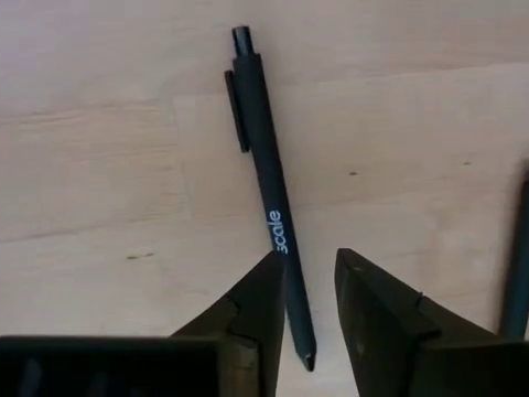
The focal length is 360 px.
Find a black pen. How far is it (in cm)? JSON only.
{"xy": [249, 104], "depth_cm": 12.7}
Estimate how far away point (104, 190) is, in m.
0.138
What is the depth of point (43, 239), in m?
0.142
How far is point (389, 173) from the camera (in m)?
0.146
